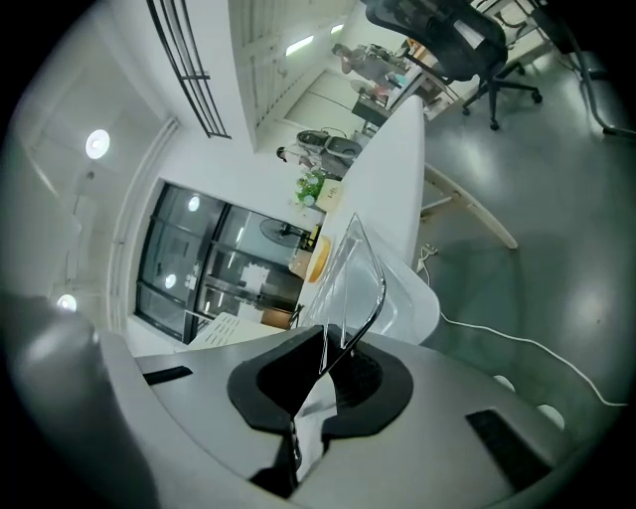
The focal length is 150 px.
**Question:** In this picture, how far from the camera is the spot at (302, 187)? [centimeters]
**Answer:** 47.6 centimeters.

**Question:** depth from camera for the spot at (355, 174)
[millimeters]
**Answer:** 435 millimeters.

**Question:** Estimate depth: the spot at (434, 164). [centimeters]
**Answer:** 104.8 centimeters.

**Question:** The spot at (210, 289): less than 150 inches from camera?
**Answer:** Yes.

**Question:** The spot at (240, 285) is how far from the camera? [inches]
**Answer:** 112.5 inches.

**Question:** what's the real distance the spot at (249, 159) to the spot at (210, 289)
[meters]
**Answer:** 2.862 meters.

